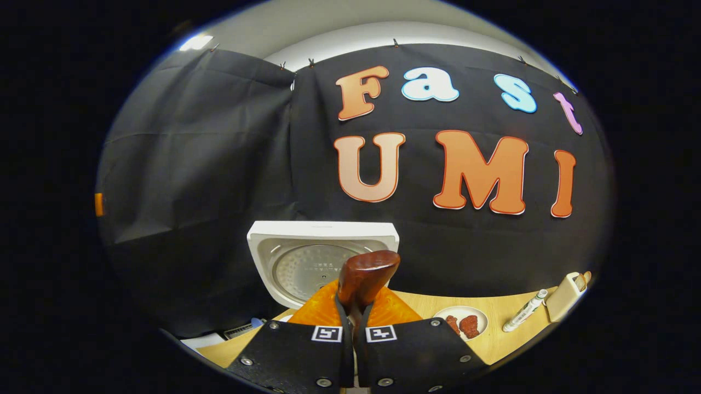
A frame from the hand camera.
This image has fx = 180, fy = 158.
Measured in 3D, the distance from point (252, 104) to point (255, 185) is four hundred two millimetres.
From the lens, point (370, 70) is about six hundred twenty-seven millimetres away.
The depth of point (399, 279) is seven hundred twenty-five millimetres.
A straight line from point (399, 279) to point (445, 239) would be three hundred ten millimetres long.
The picture puts point (252, 104) at a depth of five hundred forty-two millimetres.
From the viewpoint of this photo, point (445, 239) is six hundred six millimetres away.
The range from the camera to point (481, 96) is four hundred thirty-six millimetres.
